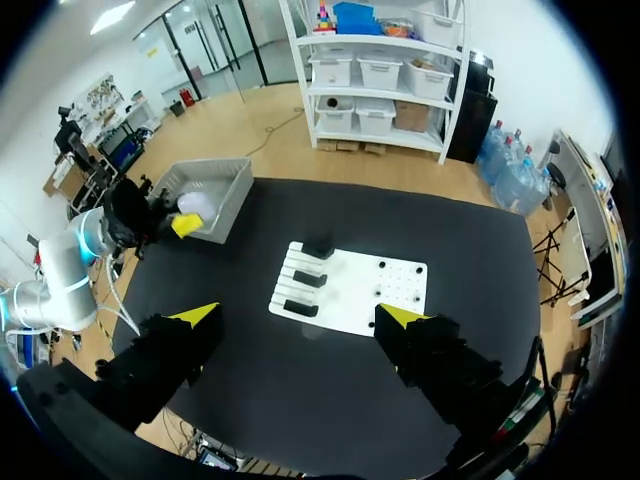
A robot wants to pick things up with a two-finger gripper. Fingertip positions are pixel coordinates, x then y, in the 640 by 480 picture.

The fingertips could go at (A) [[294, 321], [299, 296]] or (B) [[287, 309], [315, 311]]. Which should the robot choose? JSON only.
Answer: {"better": "A", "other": "finger_hits_object"}

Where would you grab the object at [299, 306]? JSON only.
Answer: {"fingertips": [[300, 321], [306, 300]]}

